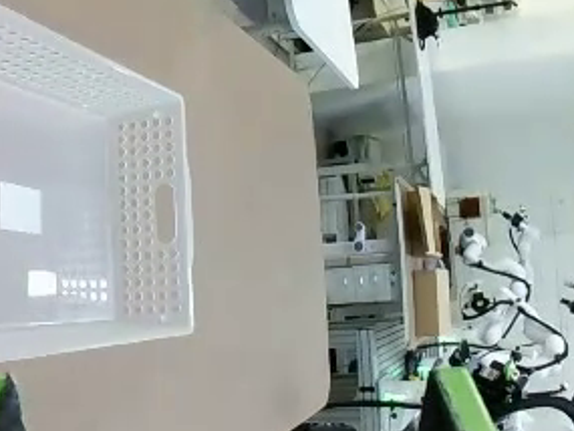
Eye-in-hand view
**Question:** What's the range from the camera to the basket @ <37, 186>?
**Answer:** 548mm

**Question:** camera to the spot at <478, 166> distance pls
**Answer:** 4956mm

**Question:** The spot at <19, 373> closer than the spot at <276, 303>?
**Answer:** Yes

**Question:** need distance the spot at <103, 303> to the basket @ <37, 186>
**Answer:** 132mm

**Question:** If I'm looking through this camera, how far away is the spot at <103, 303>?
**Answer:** 626mm

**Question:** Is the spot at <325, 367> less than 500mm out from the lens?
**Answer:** No

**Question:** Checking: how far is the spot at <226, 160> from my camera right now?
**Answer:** 926mm

